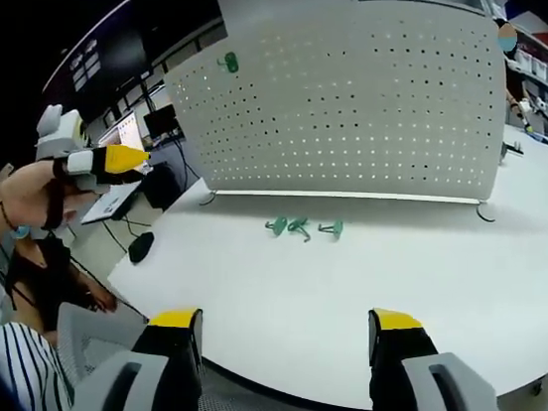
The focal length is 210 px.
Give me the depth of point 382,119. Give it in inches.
11.7
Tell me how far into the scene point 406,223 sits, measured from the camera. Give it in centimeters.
31.3
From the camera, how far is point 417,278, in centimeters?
22.8
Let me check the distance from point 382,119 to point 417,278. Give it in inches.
10.1
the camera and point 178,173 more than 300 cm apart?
no
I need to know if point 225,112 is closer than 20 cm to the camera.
no
